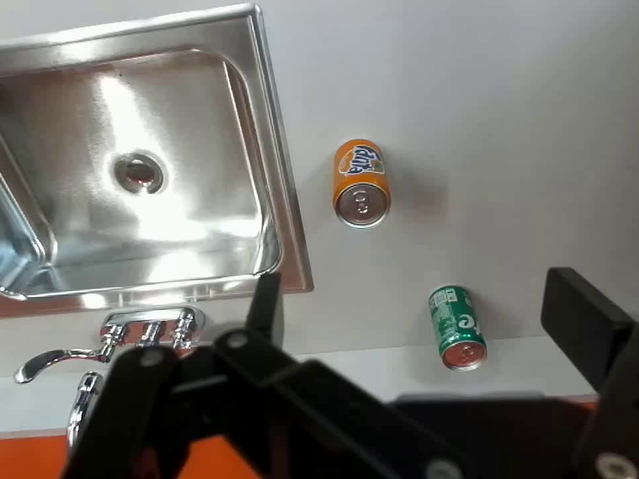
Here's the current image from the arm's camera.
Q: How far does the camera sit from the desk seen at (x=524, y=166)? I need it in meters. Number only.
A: 0.558
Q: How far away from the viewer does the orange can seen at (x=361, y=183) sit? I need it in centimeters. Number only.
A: 47.7
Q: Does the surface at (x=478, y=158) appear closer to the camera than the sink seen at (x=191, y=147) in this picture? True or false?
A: True
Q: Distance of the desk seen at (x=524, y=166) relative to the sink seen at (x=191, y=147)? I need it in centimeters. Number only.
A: 42.6
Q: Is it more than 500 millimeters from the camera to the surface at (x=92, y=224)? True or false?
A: True
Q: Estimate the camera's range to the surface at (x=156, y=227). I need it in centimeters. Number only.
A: 74.7
